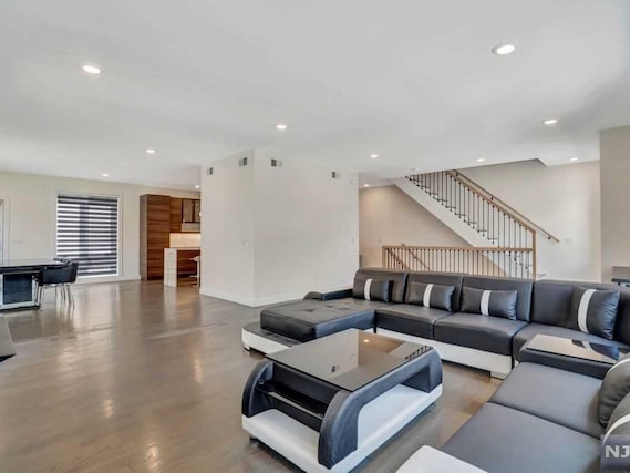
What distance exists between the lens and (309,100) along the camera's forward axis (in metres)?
3.93

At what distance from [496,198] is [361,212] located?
433 centimetres

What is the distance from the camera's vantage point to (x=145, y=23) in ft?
8.31

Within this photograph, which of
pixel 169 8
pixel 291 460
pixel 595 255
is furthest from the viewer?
pixel 595 255

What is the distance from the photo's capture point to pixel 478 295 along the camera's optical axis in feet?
11.9

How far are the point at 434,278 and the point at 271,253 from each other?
10.7 feet

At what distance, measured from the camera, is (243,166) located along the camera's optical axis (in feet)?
21.2

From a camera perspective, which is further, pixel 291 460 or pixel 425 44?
pixel 425 44

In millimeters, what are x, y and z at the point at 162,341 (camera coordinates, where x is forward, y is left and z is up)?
(4252, 1847, -1277)

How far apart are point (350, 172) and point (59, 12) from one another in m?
6.19

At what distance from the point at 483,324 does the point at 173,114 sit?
14.1 ft

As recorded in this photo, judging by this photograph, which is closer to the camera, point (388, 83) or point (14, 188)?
point (388, 83)

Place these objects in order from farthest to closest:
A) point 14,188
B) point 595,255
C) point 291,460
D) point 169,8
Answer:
point 14,188 → point 595,255 → point 169,8 → point 291,460

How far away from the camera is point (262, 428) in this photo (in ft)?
6.80

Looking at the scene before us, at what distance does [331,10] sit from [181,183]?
8.65 m

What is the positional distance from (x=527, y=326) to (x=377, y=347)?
1.62 m

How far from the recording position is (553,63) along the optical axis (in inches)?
119

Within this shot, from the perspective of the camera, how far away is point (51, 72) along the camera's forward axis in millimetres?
3326

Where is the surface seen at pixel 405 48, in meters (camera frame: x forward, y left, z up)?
(2.81, -0.75, 1.55)

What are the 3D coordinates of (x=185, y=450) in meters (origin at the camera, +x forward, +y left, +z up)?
(2.10, 0.77, -1.28)

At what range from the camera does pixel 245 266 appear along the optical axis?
21.0ft

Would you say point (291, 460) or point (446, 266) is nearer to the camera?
point (291, 460)

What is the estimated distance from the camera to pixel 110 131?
5.16 m
